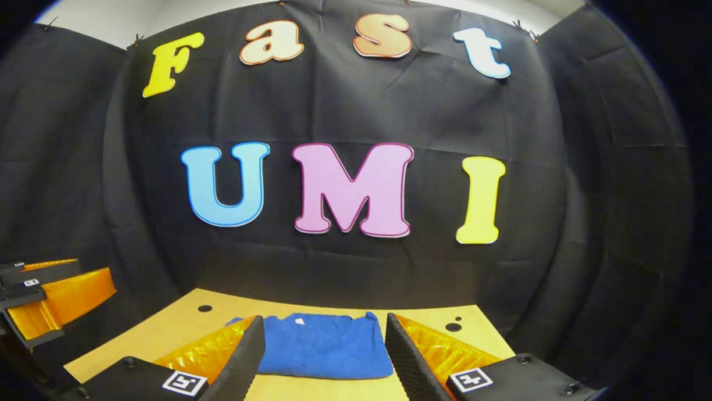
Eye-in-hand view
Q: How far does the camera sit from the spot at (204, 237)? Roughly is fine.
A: about 0.80m
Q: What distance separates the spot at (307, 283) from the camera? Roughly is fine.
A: about 0.83m
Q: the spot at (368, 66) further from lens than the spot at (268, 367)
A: yes
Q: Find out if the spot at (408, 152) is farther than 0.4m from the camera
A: yes
